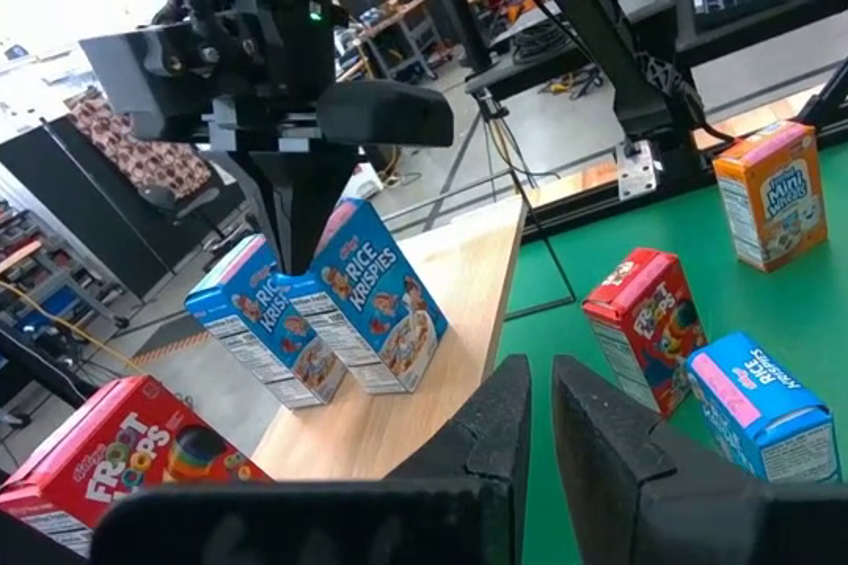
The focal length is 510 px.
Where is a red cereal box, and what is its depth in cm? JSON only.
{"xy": [641, 313], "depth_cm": 37.4}
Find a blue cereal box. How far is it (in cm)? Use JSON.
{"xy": [236, 300], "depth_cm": 34.5}
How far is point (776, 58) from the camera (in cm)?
291.5
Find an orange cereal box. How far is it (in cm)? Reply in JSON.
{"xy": [767, 170], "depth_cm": 44.1}
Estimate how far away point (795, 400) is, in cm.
25.1
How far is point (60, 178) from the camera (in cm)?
412.6
